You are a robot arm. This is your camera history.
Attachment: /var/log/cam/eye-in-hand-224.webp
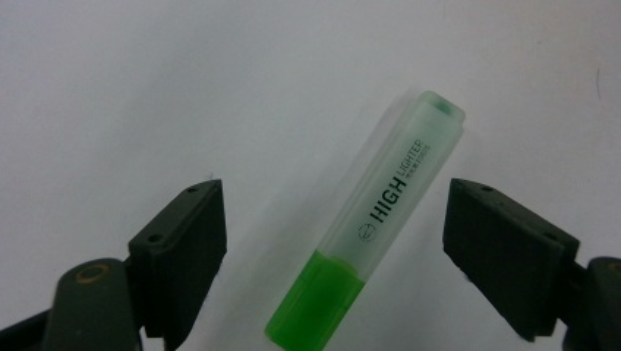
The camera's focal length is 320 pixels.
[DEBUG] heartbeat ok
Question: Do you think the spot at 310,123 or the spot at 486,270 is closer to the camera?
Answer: The spot at 486,270.

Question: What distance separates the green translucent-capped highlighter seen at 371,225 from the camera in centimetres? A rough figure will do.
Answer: About 13 cm.

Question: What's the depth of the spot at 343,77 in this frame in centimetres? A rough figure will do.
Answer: About 15 cm.

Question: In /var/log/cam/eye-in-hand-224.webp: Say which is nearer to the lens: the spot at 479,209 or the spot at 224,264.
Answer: The spot at 479,209.

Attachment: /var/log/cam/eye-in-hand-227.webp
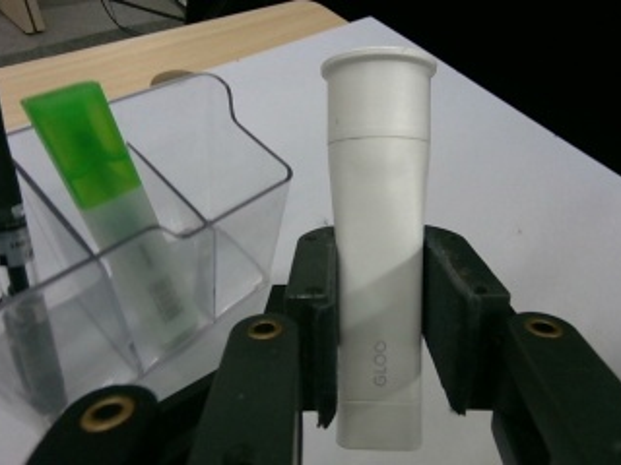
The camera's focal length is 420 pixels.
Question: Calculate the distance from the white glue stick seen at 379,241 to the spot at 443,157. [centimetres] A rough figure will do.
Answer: About 30 cm.

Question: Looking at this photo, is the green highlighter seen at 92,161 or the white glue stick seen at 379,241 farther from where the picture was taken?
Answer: The green highlighter.

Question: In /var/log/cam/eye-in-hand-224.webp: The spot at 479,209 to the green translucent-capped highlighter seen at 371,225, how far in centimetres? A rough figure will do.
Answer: About 5 cm.

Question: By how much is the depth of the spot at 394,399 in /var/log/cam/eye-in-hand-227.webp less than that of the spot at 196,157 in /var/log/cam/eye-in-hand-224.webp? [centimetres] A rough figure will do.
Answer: 6 cm.

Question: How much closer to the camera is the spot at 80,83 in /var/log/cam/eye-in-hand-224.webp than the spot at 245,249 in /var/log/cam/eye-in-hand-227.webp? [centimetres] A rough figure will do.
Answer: 5 cm.

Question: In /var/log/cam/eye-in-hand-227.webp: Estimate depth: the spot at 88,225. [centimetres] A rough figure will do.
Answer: About 16 cm.

